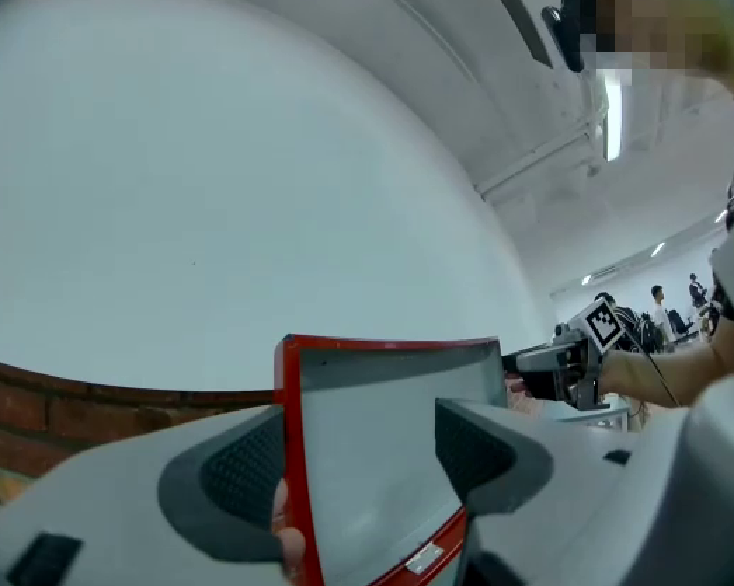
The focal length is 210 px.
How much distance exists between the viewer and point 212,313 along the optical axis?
0.147m

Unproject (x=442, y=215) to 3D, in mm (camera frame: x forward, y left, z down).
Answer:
(649, -247, -254)

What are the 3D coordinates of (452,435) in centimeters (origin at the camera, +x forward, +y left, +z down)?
(7.2, -3.4, 5.7)

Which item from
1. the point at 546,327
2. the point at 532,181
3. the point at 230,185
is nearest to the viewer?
the point at 230,185

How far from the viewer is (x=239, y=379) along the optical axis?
14.4 cm

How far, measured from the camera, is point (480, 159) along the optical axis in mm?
1732

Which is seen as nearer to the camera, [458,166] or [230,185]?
[230,185]

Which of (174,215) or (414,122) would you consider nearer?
(174,215)

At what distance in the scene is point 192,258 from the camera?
14.8 centimetres

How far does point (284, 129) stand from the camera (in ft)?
0.925

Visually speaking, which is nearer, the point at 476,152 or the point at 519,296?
the point at 519,296

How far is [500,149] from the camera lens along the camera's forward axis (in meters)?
1.632

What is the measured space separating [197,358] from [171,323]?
0.033m

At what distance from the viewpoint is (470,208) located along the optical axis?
1.103 metres

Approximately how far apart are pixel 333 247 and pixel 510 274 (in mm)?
1499

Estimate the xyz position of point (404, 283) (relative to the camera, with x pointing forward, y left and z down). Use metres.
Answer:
(0.344, -0.062, -0.015)

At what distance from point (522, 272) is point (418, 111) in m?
2.064

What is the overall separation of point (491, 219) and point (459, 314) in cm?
167.6

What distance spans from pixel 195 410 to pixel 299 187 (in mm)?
322

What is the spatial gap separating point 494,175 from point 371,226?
1888 millimetres

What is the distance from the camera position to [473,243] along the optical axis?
2.673 feet

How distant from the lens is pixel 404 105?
3.862ft

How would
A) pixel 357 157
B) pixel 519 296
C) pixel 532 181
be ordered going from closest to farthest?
pixel 357 157, pixel 519 296, pixel 532 181
